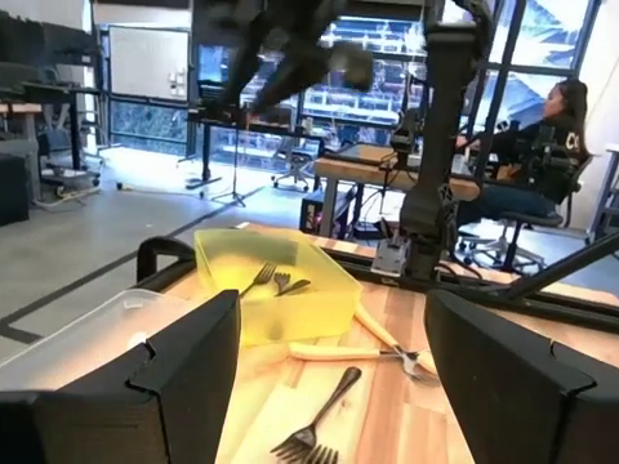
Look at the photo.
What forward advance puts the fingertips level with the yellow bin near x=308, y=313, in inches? 14.2 in.
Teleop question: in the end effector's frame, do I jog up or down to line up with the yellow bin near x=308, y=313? Down.
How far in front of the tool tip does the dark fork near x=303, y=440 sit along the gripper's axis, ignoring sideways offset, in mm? 188 mm.
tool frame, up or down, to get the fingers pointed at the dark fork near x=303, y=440 Down.
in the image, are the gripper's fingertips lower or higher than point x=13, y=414 Higher.
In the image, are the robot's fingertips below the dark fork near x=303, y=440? No.
